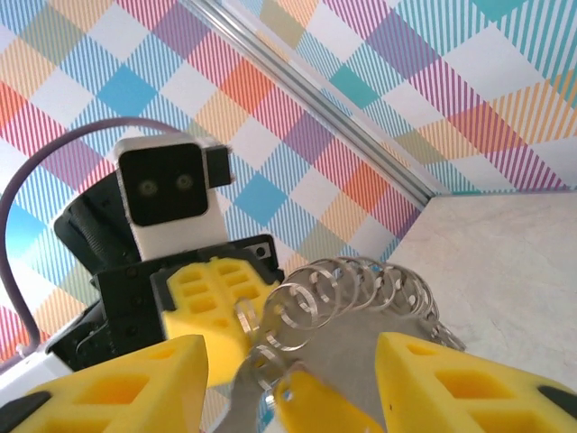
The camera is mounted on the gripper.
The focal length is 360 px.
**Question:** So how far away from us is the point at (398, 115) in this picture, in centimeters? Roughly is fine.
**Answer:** 64

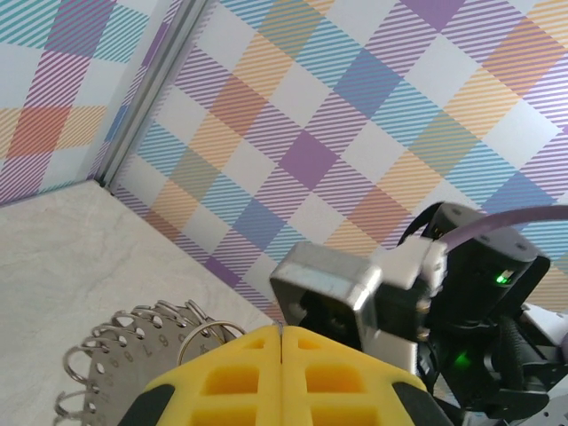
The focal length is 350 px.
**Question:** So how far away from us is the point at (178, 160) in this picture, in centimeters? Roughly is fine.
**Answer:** 75

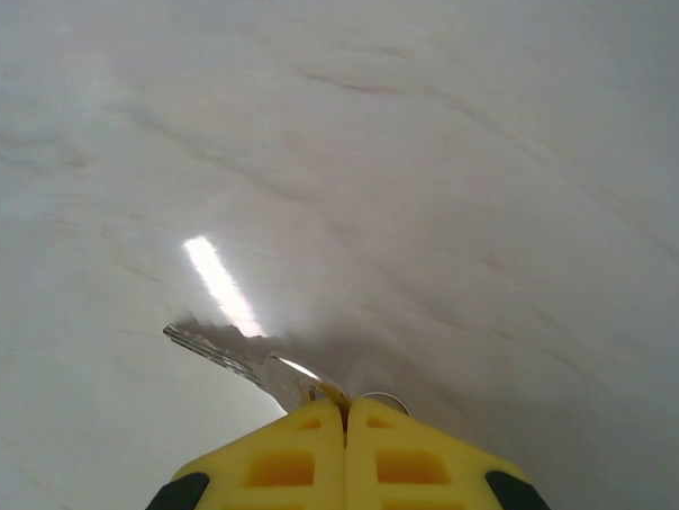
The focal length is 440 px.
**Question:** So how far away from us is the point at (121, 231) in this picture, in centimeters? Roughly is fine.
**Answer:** 11

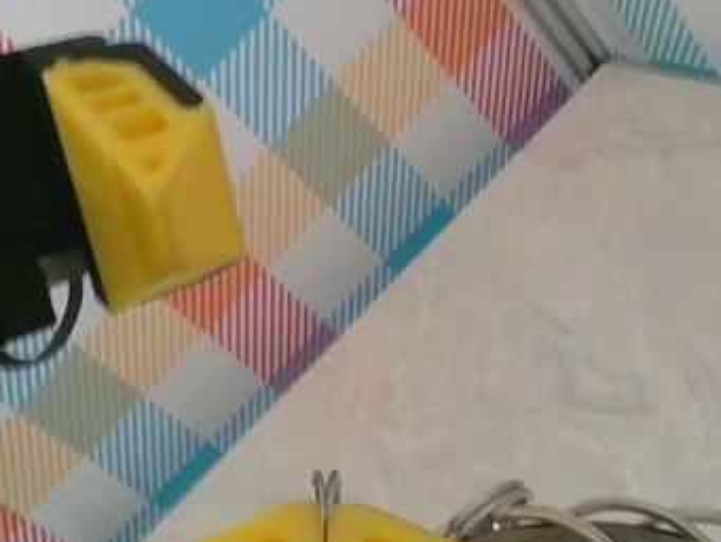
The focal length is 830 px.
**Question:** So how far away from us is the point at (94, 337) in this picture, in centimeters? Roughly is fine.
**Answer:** 78

